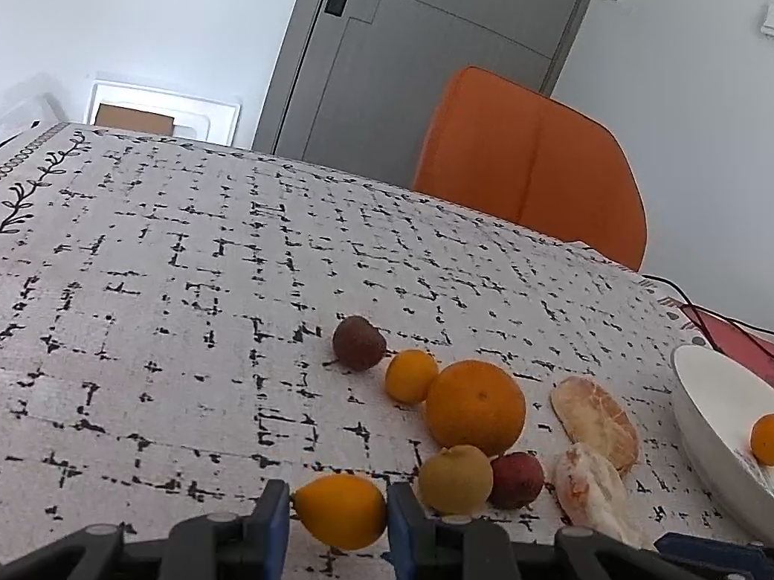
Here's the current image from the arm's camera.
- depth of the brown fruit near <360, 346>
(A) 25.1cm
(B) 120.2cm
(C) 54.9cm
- (A)
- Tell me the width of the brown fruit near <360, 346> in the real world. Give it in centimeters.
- 2.5cm.
